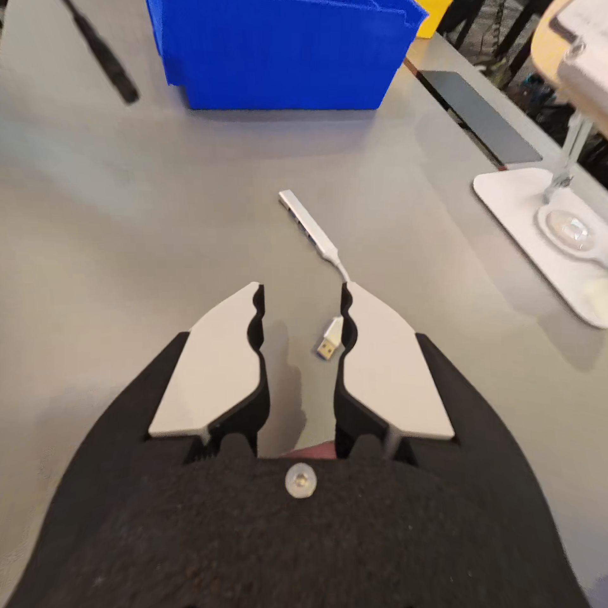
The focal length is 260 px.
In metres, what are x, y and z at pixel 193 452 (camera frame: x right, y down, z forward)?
(-0.025, 0.034, 0.059)

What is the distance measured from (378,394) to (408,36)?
422mm

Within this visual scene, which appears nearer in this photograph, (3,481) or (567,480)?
(3,481)

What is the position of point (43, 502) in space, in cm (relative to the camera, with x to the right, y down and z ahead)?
(-13.9, 10.6, 13.6)

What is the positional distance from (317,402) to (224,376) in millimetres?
124

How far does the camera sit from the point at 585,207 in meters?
0.35

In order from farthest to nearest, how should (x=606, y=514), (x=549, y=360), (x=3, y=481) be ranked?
(x=549, y=360) > (x=606, y=514) > (x=3, y=481)

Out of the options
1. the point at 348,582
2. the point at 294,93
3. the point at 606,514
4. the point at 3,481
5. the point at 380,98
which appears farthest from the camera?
the point at 380,98

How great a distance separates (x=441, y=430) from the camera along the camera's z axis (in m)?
0.06

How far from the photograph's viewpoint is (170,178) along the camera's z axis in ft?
0.82

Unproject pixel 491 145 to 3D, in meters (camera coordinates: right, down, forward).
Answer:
(0.289, -0.245, 0.393)

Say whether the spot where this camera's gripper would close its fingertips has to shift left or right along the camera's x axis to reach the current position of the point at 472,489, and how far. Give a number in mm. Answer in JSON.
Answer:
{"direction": "right", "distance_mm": 34}

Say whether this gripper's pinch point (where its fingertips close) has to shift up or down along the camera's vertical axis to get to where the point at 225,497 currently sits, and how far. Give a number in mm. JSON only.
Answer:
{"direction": "down", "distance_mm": 45}

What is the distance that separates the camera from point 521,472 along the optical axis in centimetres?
5.4

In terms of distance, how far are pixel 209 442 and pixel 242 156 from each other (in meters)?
0.30

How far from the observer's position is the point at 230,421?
6.5 cm

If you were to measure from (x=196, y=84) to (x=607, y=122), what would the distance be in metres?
0.38

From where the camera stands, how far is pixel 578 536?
0.18m

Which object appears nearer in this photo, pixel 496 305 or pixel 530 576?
pixel 530 576

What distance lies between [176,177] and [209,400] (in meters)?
0.26

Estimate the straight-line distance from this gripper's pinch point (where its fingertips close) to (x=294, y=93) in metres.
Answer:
0.31

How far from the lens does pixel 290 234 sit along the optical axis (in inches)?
9.77

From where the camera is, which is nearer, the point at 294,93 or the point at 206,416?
the point at 206,416

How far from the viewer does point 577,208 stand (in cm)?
34.5

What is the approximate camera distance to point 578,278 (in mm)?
287

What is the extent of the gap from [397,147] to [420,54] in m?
0.34

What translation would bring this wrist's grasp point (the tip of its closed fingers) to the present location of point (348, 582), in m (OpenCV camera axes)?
(0.007, 0.051, -0.105)
